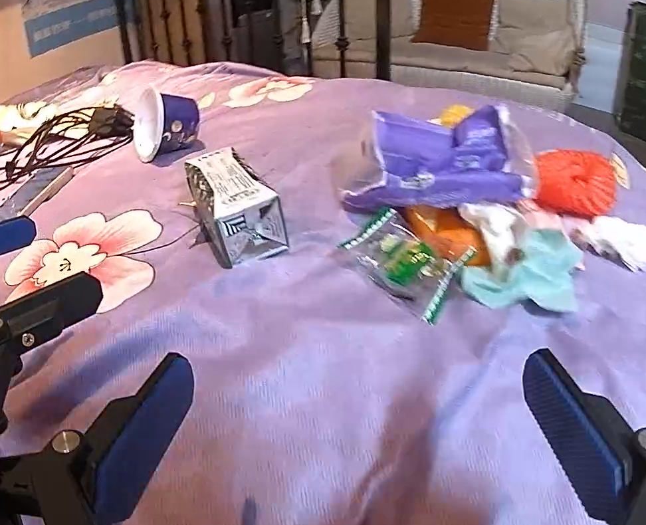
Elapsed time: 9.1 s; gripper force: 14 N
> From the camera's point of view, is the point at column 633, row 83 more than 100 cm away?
Yep
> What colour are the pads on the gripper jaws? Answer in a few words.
Dark blue.
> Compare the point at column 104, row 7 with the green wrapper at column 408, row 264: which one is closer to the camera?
The green wrapper at column 408, row 264
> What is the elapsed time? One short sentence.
The elapsed time is 9.1 s.
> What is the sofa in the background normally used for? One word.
Sitting
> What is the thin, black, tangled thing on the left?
It is a bundle of black cable.
